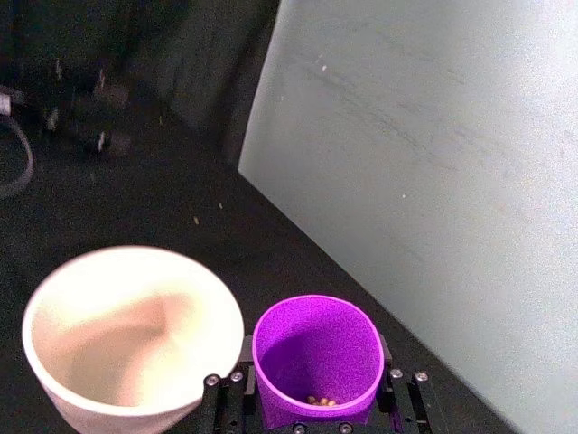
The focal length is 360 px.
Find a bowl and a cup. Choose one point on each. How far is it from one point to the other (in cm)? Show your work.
Bowl: pixel (87, 405), depth ~ 17.7 cm
Cup: pixel (316, 348), depth ~ 16.5 cm
Difference in the image plane ~ 11.9 cm
Depth difference = 17.7 - 16.5 = 1.2 cm
Distance = sqrt(difference in the image plane**2 + depth difference**2) = sqrt(11.9**2 + 1.2**2) = 12.0 cm
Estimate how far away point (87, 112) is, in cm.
58.9
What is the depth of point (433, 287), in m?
0.721
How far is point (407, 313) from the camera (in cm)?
76.9
